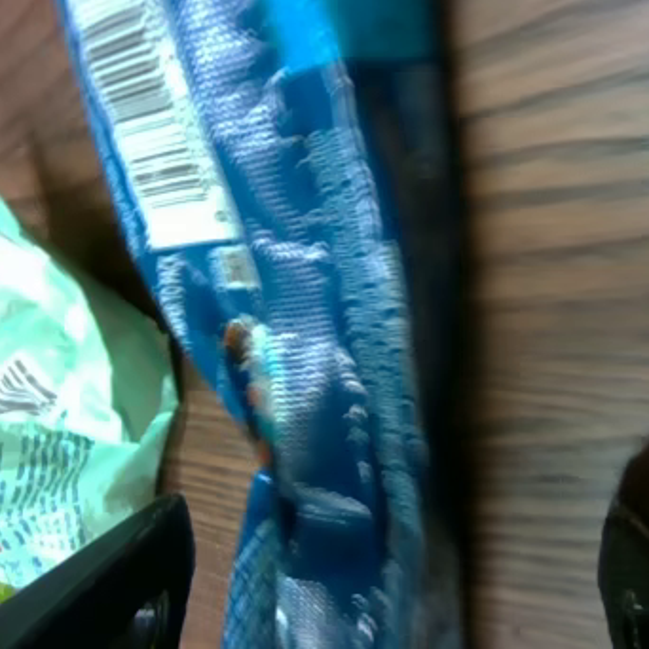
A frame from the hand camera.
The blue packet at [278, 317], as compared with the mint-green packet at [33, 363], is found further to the right in the image.
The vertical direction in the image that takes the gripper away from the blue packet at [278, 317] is down.
